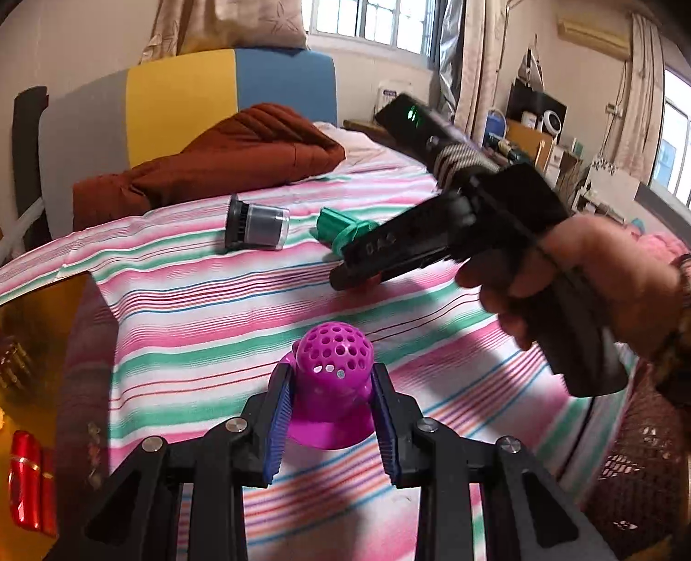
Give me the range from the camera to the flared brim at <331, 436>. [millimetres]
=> 105 mm
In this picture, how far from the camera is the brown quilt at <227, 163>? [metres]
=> 0.380 m
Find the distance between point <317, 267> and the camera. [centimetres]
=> 27.4 cm
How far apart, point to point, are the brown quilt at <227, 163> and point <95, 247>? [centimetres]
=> 23.0 cm
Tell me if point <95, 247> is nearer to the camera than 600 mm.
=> yes
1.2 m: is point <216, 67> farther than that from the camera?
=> no
